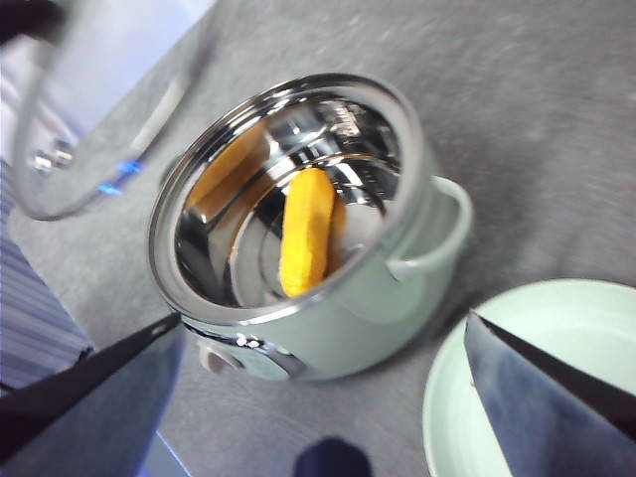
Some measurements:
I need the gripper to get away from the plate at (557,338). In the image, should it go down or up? up
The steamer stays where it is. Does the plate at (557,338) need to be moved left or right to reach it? left
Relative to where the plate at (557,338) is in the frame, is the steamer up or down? up
